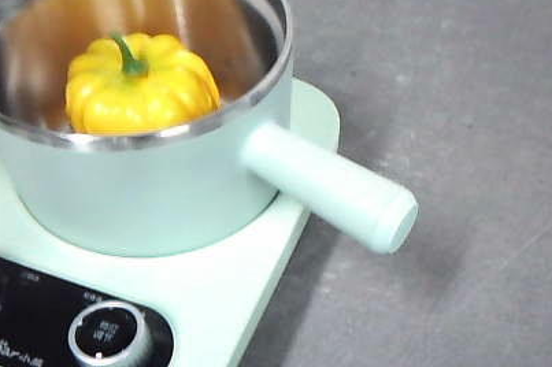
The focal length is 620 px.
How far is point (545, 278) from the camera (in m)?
0.400
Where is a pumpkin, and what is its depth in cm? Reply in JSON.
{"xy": [143, 81], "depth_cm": 32.3}
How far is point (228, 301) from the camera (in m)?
0.311
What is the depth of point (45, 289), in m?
0.306
